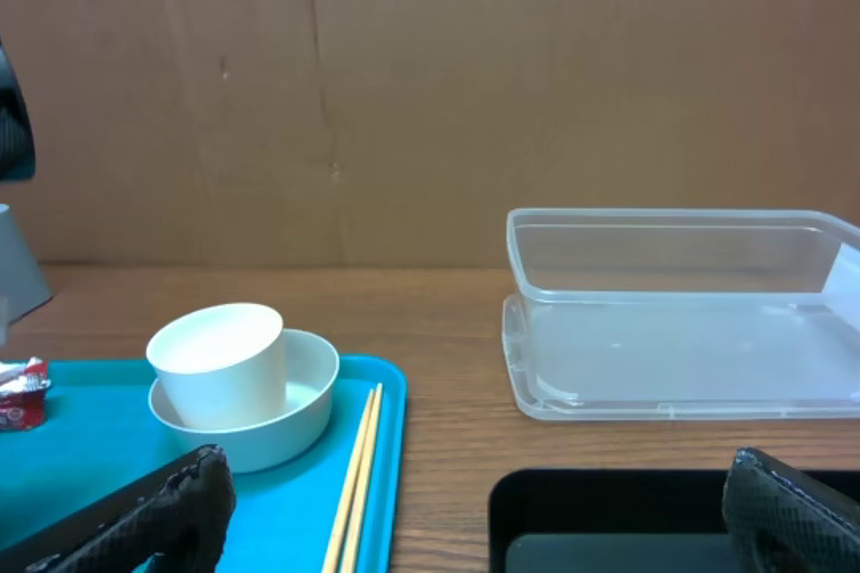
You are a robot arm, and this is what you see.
After mirroring the image top-to-bottom, on which side of the gripper, right or left, would the white cup sit? left
If the gripper closed right now aiming at the white cup, on which side of the white cup, from the camera's view, would the gripper close, right or left? right
